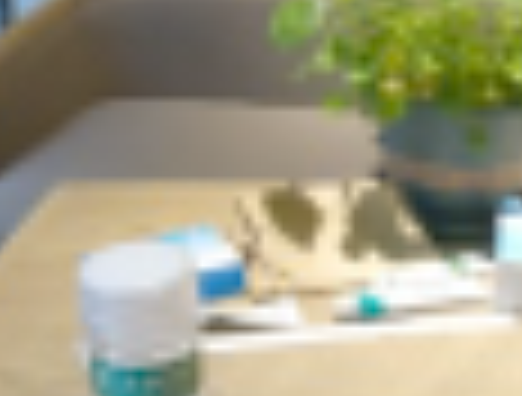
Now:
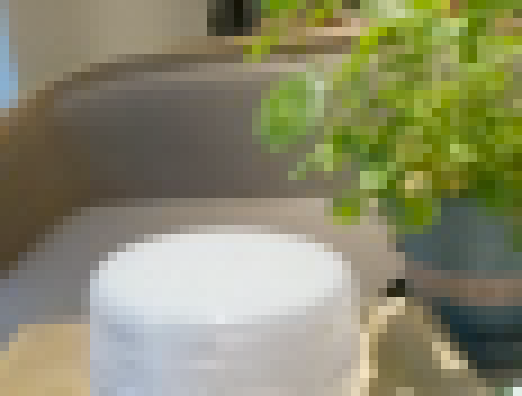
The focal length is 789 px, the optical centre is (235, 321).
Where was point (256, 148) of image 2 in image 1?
[267, 49]
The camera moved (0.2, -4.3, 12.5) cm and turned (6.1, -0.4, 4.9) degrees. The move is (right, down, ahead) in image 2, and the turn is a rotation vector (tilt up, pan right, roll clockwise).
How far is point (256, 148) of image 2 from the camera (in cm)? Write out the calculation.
Match in image 1: (267, 49)
Lens distortion: too large to triangulate
Depth ≈ 150.2 cm
